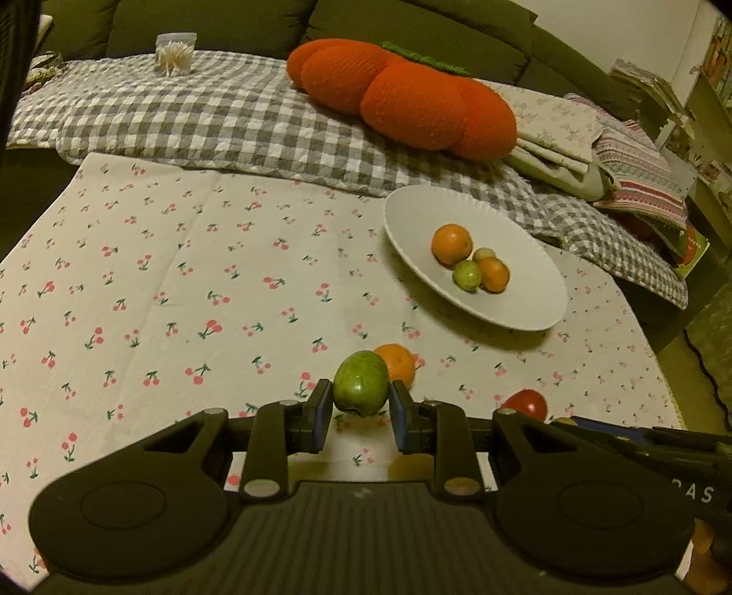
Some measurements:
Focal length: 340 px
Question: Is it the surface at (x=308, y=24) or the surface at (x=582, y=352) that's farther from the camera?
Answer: The surface at (x=308, y=24).

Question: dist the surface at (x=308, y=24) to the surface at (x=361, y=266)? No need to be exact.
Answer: 0.78 m.

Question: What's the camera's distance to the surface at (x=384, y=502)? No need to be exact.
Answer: 0.06 m.

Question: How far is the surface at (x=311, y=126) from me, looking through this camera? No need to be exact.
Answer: 0.37 m.

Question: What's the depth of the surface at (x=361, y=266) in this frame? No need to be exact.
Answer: 0.30 m.

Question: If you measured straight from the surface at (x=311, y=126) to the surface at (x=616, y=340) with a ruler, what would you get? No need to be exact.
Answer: 0.48 m.

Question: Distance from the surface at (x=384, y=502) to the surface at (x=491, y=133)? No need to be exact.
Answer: 0.45 m.

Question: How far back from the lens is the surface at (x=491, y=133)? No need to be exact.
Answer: 0.38 m.

